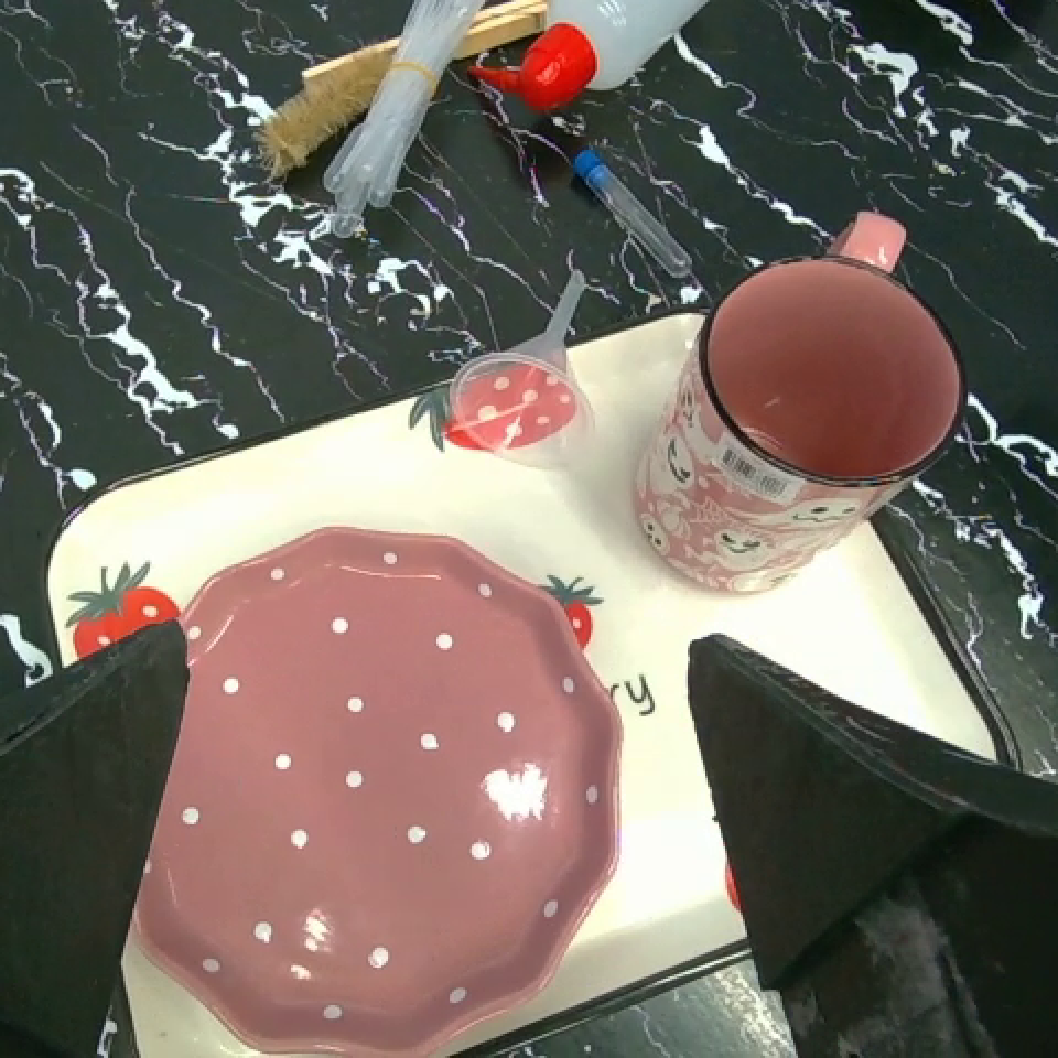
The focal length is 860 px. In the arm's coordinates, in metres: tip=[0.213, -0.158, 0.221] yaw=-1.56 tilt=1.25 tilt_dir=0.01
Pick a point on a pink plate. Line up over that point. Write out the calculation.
Pink plate: at (386, 781)
Where the gripper would land: (452, 781)
Error right in the image ≈ -0.025 m
Error up in the image ≈ 0.000 m
Image right, in the arm's axes = (cos(yaw), sin(yaw)) = (cos(-1.56), sin(-1.56)) = (0.011, -1.000)
Image up, in the arm's axes = (-sin(yaw), cos(yaw)) = (1.000, 0.011)
Move = error right * image right + error up * image up = -0.025 * (0.011, -1.000) + 0.000 * (1.000, 0.011) = (0.000, 0.025) m
New position = tip + move = (0.213, -0.158) + (0.000, 0.025) = (0.213, -0.133) m
Length of the move = sqrt(0.000^2 + 0.025^2) = 0.025 m
Lined up before the move (within 0.02 m)? 0.025 >= 0.02, so no
